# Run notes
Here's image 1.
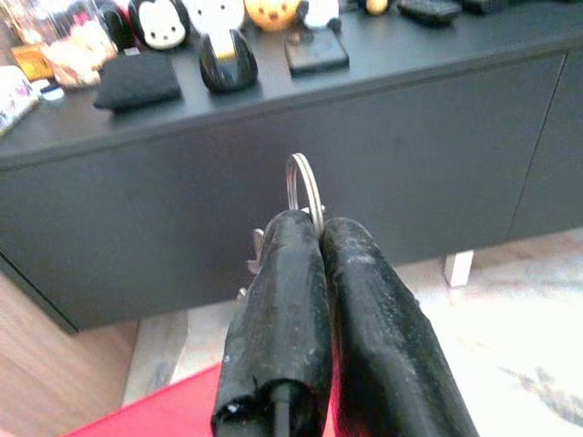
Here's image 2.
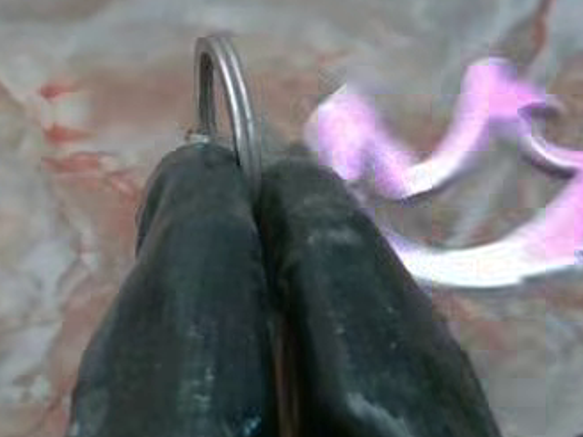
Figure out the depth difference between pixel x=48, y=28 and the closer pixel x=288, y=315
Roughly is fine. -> 25 cm
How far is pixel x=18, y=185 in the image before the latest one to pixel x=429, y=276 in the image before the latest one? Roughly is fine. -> 84 cm
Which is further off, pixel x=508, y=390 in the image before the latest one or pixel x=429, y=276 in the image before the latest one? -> Pixel x=429, y=276 in the image before the latest one
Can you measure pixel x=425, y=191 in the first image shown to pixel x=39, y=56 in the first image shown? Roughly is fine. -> 66 cm
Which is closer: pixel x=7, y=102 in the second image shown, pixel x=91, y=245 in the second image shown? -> Pixel x=7, y=102 in the second image shown
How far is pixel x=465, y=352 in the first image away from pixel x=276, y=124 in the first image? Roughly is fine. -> 63 cm
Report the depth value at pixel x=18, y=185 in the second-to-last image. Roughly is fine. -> 46 cm
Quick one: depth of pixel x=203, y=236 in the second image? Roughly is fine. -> 7 cm
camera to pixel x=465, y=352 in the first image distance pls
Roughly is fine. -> 75 cm
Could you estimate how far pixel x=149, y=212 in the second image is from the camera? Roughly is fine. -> 8 cm
